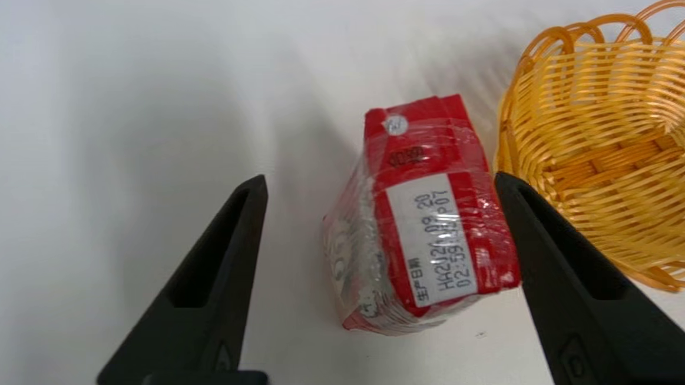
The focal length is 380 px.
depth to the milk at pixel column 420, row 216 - 81 mm
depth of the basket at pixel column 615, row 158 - 189 mm
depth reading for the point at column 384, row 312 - 88 mm
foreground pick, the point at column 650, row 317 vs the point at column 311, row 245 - the point at column 650, row 317
